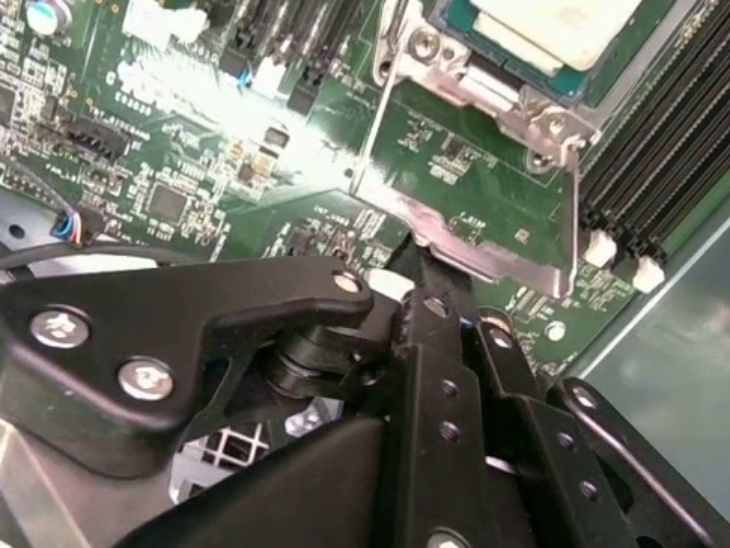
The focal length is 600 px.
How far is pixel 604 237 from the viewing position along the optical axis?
0.187 metres

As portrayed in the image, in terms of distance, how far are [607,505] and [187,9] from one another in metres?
0.146

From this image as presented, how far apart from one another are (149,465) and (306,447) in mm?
19

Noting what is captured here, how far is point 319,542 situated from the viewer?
0.209 feet

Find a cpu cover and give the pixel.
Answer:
(470, 238)

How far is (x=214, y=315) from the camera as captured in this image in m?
0.087

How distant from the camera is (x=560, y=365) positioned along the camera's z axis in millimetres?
234

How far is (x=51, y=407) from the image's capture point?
0.213 ft

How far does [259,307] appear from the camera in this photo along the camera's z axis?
94 mm

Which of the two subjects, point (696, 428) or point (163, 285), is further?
point (696, 428)

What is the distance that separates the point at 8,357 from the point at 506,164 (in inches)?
6.27

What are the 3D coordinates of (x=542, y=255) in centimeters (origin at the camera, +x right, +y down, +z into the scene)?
(6.3, -0.7, 21.0)

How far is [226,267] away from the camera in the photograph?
100mm

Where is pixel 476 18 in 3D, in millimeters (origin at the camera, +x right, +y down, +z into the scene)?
(31, -70, 165)

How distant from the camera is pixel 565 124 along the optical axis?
0.589 ft

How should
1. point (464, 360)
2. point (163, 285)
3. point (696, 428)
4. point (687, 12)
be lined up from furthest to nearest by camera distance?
point (696, 428) > point (687, 12) > point (464, 360) > point (163, 285)

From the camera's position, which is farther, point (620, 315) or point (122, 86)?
point (620, 315)
